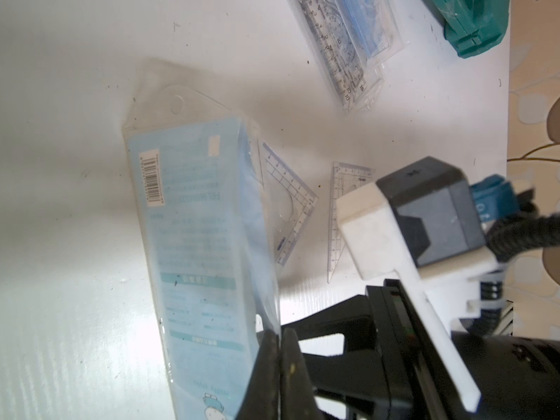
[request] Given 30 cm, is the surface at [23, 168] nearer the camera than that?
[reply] Yes
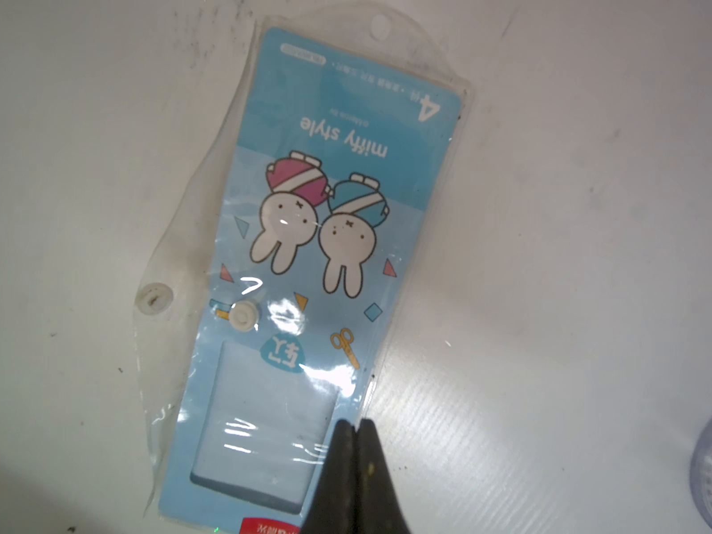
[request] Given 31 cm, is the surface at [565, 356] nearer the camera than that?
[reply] Yes
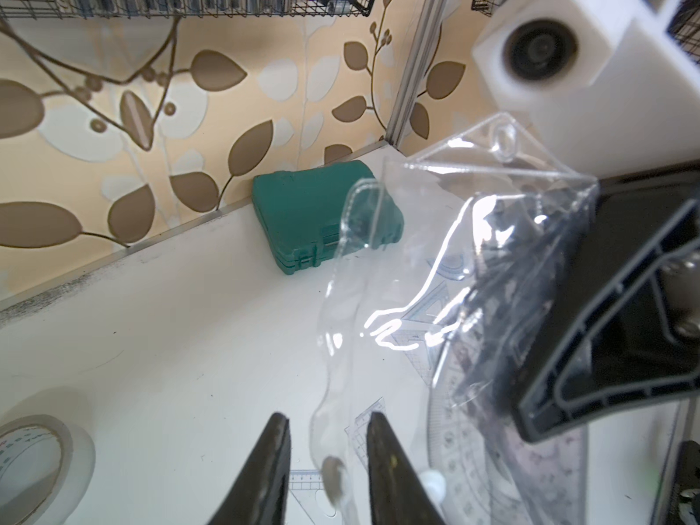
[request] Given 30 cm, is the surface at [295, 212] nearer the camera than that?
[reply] No
